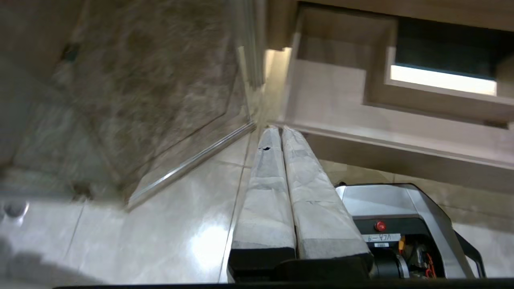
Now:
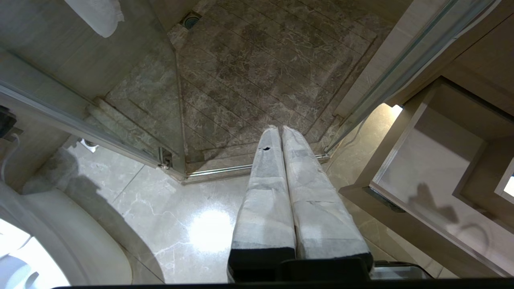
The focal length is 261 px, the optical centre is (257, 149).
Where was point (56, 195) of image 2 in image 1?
out of view
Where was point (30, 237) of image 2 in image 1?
out of view
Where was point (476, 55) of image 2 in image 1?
out of view
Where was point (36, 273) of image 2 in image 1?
out of view
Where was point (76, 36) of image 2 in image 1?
out of view
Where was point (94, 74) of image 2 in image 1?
out of view
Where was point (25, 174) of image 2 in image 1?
out of view
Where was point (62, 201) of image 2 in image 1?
out of view
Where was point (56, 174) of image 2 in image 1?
out of view
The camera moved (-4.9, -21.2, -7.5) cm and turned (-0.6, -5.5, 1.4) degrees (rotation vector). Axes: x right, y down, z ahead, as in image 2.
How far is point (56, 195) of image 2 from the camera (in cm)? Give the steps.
Same point in image 1: out of view, so can't triangulate
Estimated depth ≈ 102.2 cm
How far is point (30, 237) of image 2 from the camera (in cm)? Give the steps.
Same point in image 1: out of view, so can't triangulate
Estimated depth ≈ 66.1 cm
